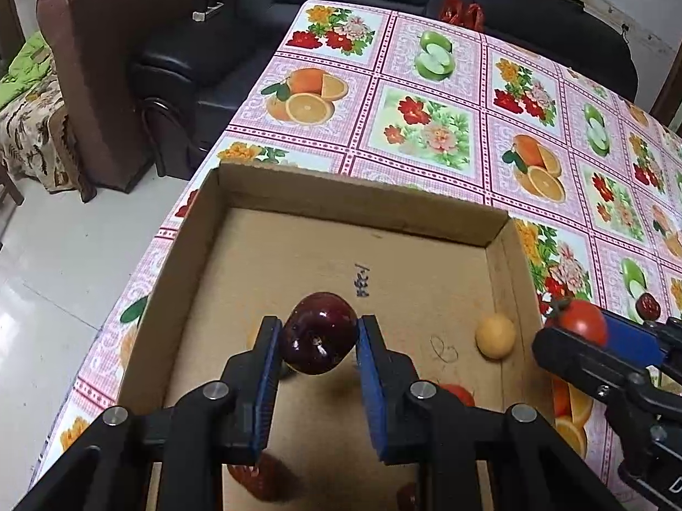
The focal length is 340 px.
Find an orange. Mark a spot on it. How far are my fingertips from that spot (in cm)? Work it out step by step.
Where the fingertips would meet: pixel (317, 327), depth ≈ 13.1 cm
Orange: pixel (302, 107), depth ≈ 30.2 cm
Forward = object depth - fingertip depth = 30.2 - 13.1 = 17.1 cm
Right of the fingertips ≈ -1.4 cm
Down from the fingertips ≈ -15.8 cm
Straight-line distance = sqrt(forward^2 + right^2 + down^2) = sqrt(17.1^2 + (-1.4)^2 + (-15.8)^2) = 23.3 cm
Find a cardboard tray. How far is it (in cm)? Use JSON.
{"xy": [266, 237], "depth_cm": 22.0}
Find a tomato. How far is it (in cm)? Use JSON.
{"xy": [577, 316], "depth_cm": 10.7}
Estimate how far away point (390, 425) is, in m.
0.071
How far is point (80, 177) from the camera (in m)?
1.161
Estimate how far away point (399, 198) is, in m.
0.208
